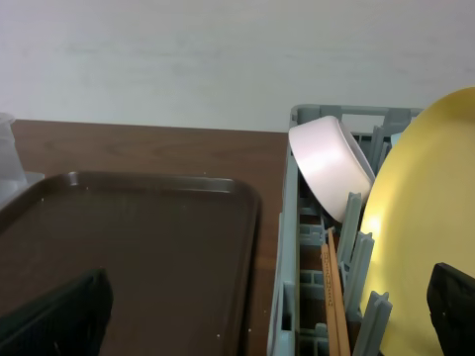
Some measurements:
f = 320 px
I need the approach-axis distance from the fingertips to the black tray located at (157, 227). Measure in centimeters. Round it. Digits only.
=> 24
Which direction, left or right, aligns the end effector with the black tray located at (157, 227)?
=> left
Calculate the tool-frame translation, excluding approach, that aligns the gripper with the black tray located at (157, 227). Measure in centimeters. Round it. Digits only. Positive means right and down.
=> (-12, 13)
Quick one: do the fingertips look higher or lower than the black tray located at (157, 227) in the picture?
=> lower
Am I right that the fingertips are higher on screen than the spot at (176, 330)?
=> yes
